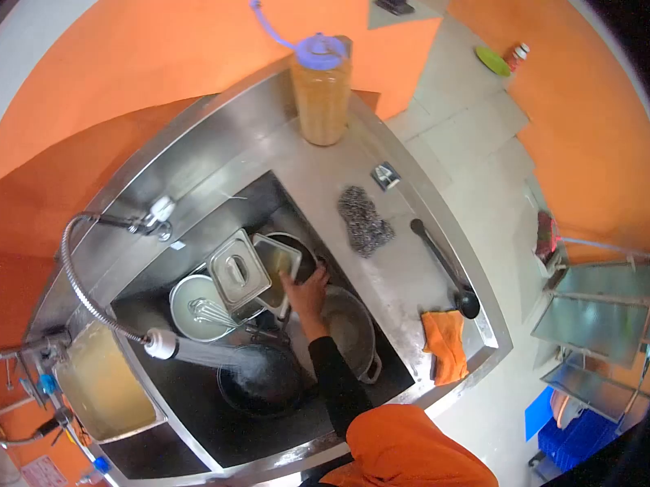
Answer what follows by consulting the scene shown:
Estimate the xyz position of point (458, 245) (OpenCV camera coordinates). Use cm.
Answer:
(25.2, 0.1, 42.3)

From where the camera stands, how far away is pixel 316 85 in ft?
0.943

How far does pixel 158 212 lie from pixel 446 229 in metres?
0.518

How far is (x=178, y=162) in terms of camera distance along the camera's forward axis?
404 millimetres

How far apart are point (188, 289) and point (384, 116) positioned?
87.4cm

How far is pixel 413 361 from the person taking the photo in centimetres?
41.5

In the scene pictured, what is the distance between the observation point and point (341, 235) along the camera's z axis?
43.3cm

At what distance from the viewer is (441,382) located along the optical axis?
0.392 meters

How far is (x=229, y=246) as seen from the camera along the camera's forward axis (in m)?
0.638

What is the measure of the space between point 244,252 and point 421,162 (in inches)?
31.18

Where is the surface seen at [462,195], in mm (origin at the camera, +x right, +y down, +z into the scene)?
(632, -223, 1001)

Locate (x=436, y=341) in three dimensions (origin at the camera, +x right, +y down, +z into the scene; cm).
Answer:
(21.2, 17.6, 40.3)

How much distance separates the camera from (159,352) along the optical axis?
29.2 centimetres

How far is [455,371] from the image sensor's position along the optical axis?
0.380 metres

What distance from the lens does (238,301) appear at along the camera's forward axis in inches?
23.89

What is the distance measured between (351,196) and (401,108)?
1.917 feet

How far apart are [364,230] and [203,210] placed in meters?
0.304

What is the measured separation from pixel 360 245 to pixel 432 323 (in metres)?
0.195
